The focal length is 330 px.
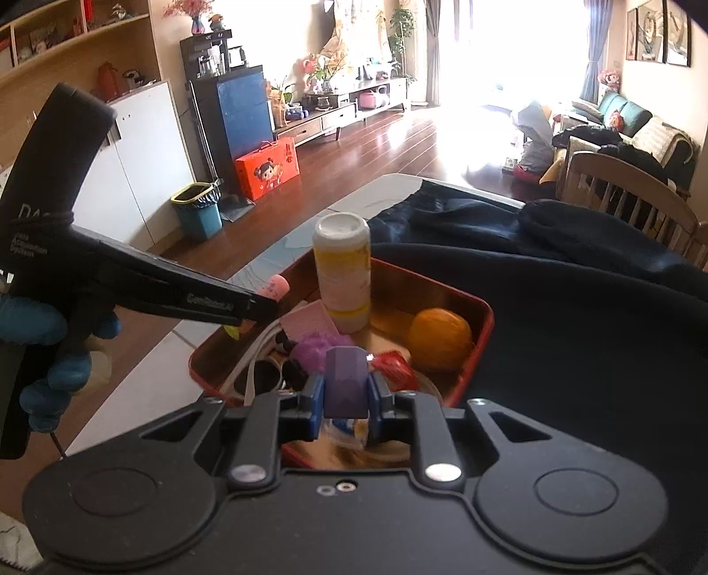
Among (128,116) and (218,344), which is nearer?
(218,344)

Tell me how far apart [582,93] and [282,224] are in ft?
13.912

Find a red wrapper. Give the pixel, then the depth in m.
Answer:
(393, 367), 0.238 m

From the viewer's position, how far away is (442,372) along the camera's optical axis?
26.5cm

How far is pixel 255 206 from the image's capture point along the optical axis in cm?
211.1

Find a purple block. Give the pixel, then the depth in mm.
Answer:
(346, 385), 130 mm

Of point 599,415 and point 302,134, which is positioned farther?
point 302,134

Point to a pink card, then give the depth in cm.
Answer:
(309,320), 29.8 cm

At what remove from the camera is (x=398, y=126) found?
3.345 meters

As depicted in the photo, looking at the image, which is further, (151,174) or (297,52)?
(297,52)

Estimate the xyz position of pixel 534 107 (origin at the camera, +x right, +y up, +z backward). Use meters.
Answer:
(1.347, 1.399, -1.792)

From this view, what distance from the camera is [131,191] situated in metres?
1.483

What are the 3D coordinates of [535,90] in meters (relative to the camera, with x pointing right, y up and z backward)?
(2.484, 2.782, -3.161)

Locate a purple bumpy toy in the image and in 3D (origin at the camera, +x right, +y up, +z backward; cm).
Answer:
(317, 349), at (-2.3, -3.6, -24.9)

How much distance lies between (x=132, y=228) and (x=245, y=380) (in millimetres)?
1811

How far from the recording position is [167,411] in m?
0.268

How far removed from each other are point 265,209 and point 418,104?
10.784 feet

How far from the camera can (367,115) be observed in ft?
10.406

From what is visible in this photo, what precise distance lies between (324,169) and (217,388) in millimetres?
2518

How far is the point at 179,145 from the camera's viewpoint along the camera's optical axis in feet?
5.402

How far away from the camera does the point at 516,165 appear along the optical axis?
2181 millimetres
